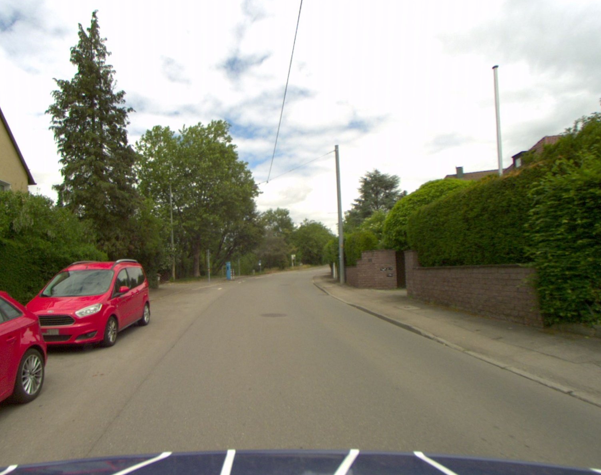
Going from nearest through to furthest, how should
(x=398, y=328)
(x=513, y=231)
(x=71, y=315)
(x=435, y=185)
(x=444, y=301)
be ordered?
1. (x=71, y=315)
2. (x=513, y=231)
3. (x=398, y=328)
4. (x=444, y=301)
5. (x=435, y=185)

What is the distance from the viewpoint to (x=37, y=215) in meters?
9.14

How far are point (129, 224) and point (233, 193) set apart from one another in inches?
627

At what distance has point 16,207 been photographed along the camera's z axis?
9.17 metres

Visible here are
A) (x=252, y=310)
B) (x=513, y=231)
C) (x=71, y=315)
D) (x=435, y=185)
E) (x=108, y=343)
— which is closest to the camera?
(x=71, y=315)

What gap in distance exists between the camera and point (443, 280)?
11547 mm

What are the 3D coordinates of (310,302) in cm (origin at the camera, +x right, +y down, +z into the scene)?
(26, 296, 1670)

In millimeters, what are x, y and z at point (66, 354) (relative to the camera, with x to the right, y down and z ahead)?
(-4242, 2085, 5751)

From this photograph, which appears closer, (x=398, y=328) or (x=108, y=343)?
(x=108, y=343)

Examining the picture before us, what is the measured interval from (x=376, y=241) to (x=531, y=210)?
1308 cm

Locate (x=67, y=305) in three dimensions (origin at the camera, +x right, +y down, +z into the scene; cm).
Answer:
(-448, 129, 620)

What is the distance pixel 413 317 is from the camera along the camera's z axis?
11.0m

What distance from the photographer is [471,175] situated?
53229 millimetres

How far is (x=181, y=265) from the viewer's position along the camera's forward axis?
34.5 metres

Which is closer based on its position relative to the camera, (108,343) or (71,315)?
(71,315)

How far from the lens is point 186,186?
101ft

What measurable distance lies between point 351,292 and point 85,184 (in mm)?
14405

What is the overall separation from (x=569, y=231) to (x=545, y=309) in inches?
57.2

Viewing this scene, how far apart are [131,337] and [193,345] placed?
206 centimetres

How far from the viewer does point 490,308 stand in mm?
9172

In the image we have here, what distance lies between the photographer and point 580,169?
794cm

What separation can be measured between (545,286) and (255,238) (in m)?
42.9

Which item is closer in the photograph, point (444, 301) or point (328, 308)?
point (444, 301)
